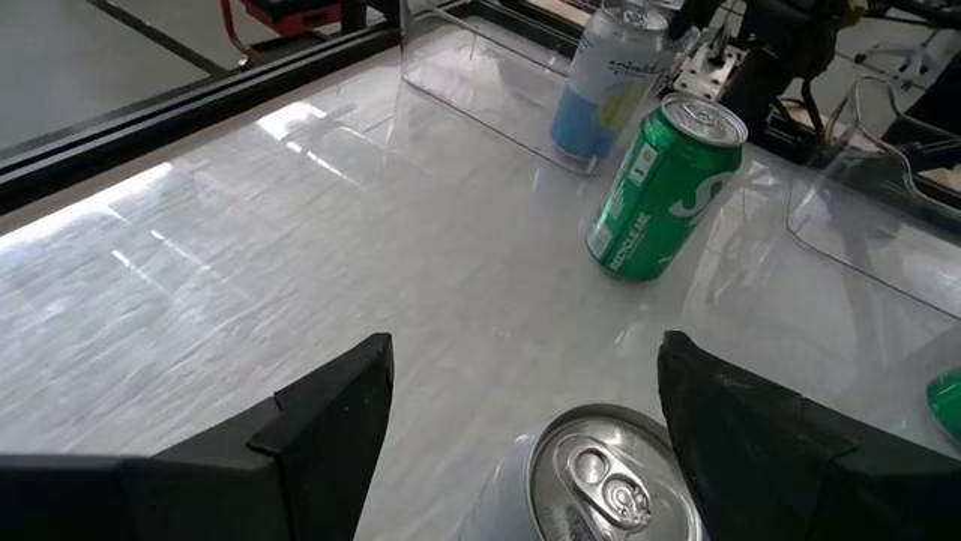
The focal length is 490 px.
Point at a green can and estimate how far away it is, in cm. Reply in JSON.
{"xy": [682, 160], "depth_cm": 28.3}
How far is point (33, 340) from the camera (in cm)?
24.7
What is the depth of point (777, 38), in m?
0.480
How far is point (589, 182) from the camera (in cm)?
44.0
